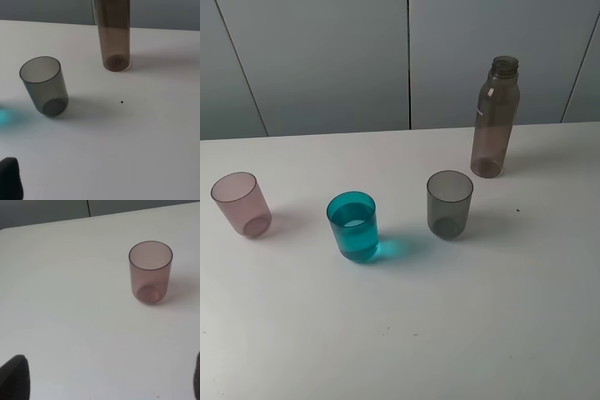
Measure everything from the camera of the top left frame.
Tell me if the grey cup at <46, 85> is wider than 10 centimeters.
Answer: no
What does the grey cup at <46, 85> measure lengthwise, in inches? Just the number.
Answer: 3.8
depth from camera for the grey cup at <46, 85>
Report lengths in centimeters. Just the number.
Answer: 36.8
